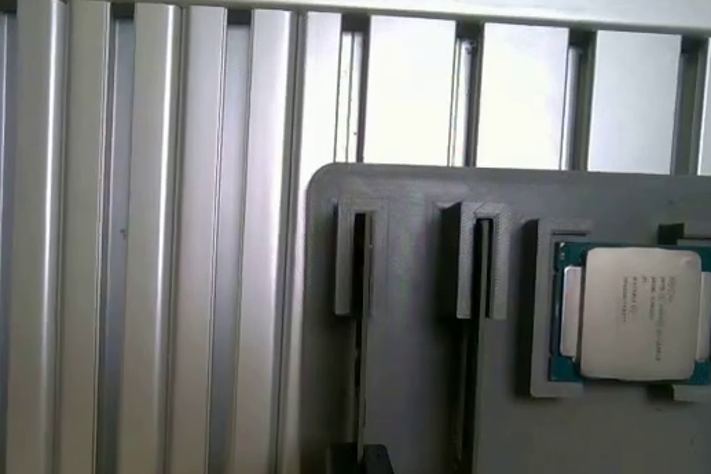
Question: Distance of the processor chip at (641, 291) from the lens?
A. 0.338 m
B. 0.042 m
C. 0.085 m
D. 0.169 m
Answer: D

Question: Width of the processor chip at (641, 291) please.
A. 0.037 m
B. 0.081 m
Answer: A

